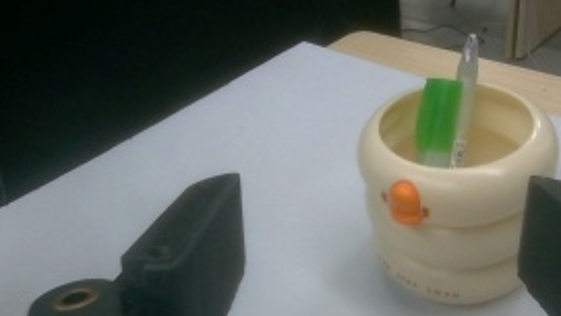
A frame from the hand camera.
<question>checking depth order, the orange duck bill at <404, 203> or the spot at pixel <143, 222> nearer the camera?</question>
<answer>The nearer one is the orange duck bill at <404, 203>.</answer>
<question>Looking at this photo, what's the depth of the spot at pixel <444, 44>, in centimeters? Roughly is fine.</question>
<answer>The depth is 190 centimeters.</answer>
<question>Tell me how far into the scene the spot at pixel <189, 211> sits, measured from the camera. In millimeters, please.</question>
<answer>It's 71 millimeters away.</answer>
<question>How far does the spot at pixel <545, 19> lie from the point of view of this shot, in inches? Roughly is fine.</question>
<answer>65 inches, roughly.</answer>
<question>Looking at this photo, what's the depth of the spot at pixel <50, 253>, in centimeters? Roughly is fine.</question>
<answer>38 centimeters, roughly.</answer>
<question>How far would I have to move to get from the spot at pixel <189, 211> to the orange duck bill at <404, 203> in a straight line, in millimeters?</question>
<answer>Straight line: 149 millimeters.</answer>
